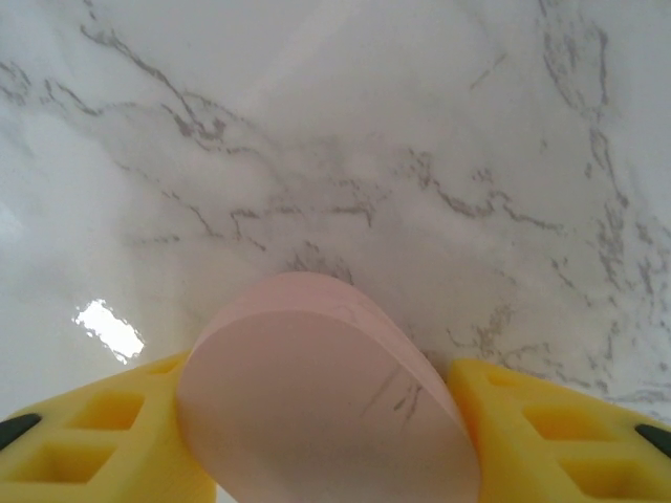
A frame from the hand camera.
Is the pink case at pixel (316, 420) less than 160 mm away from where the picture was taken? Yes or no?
yes

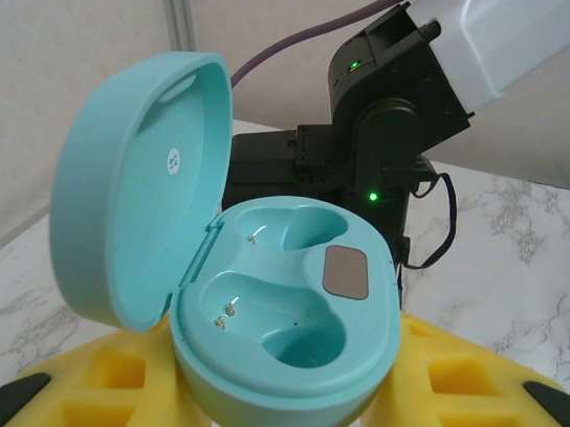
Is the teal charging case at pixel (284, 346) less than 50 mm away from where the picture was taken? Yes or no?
no

